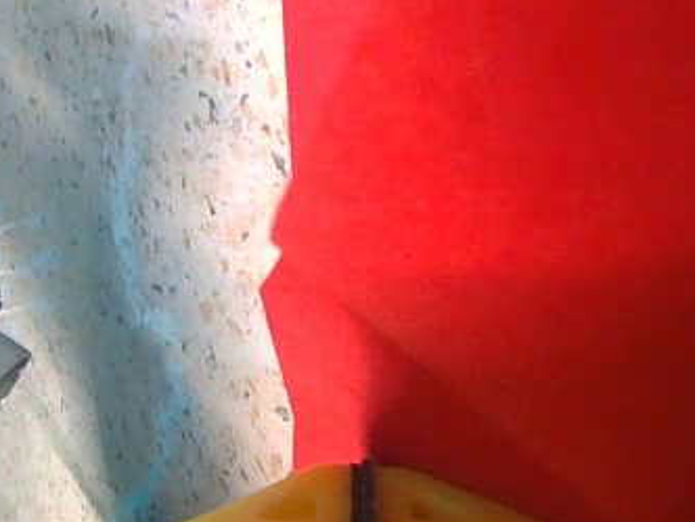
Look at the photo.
Query: Tell me how far it is between the paper located at 622,112 and the point at 428,74. I need it in mm. A rough figure will do.
Result: 19 millimetres
Query: What's the spatial distance between the point at 61,359 and the point at 495,145 (mm)? A rough figure will do.
Result: 175 millimetres
Query: distance from camera to the paper located at 622,112 (mm)? A rough figure will do.
Result: 59 millimetres
Query: How much distance separates the camera from the point at 683,105 (mm)? A rough figure will do.
Result: 56 millimetres
Query: How far apart are the point at 532,17 and the point at 49,162 in real space, point to point (mm)? A rough figure will do.
Result: 145 millimetres
